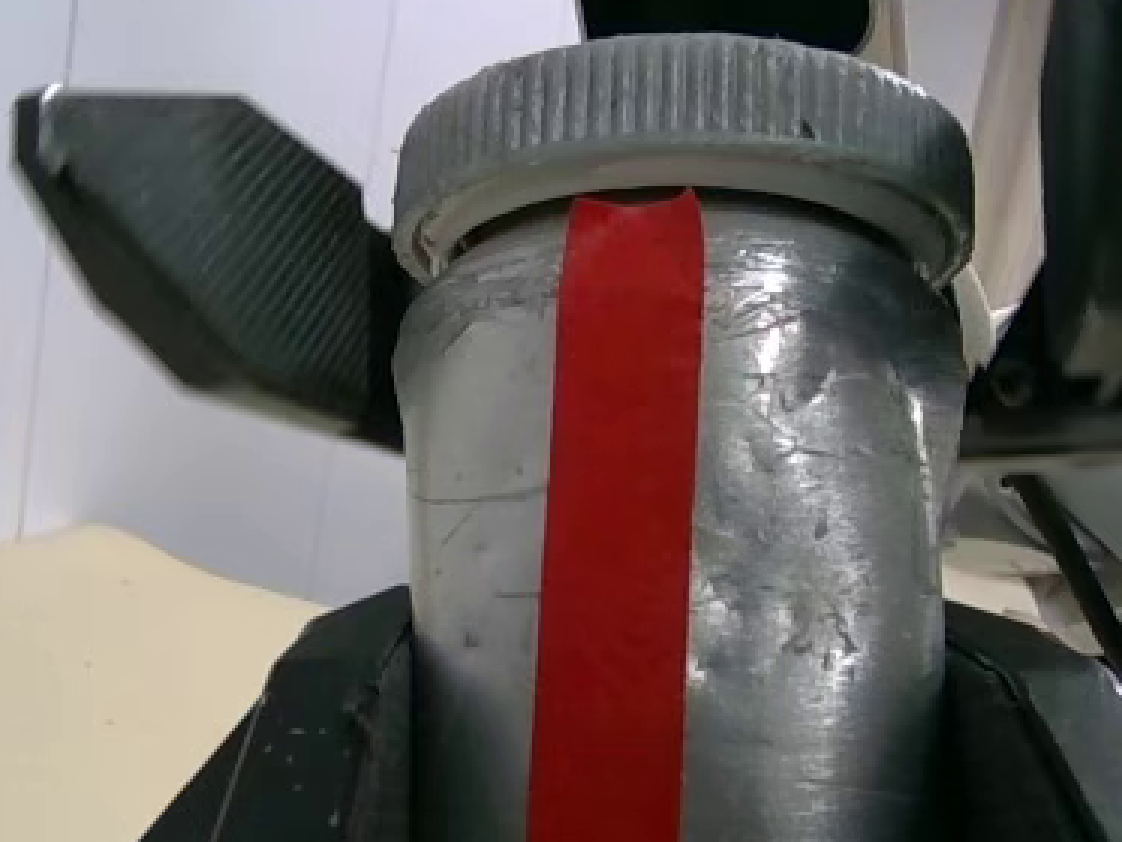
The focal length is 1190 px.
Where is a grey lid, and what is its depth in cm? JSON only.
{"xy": [684, 127], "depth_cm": 8.3}
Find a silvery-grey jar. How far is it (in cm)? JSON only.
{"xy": [819, 825], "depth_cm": 7.4}
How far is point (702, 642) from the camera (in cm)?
7.6
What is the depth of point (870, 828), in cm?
7.6
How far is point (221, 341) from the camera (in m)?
0.093
